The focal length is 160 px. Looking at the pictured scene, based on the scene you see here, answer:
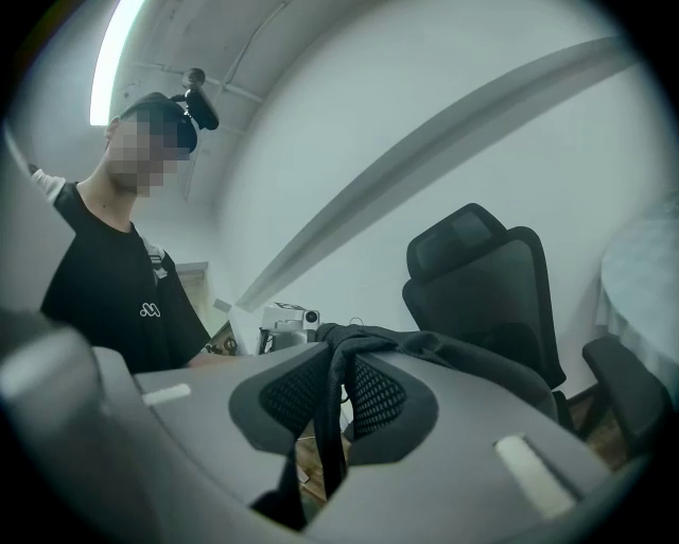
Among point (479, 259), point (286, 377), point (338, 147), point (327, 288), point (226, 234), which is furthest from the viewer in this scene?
point (226, 234)

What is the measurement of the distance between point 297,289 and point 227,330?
2118 mm

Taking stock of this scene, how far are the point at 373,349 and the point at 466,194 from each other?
0.728 metres

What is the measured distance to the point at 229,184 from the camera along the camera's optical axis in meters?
1.611

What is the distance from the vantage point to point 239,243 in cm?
142.4

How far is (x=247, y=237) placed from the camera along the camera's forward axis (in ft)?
4.234

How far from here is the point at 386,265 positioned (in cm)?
74.2

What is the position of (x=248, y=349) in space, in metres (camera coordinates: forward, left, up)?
(1.583, 1.048, -0.916)

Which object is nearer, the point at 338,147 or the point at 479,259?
the point at 479,259

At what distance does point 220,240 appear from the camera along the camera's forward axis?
188.1 centimetres

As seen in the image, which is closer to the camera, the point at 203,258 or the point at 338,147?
the point at 338,147

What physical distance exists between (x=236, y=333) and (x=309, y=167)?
6.508ft

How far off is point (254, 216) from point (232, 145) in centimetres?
130.1

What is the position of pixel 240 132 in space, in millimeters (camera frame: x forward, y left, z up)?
(1378, 1194, 1634)

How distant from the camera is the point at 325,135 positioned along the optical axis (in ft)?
2.315

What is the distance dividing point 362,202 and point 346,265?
34.4 cm

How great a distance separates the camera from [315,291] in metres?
1.037

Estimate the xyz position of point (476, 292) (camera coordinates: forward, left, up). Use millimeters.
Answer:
(470, -490, -85)

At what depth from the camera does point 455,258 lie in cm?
51.5

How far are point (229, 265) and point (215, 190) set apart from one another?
1335 millimetres

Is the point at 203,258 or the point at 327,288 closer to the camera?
the point at 327,288

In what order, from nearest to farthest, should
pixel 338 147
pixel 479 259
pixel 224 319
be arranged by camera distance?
pixel 479 259
pixel 338 147
pixel 224 319

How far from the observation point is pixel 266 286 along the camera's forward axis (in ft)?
4.664
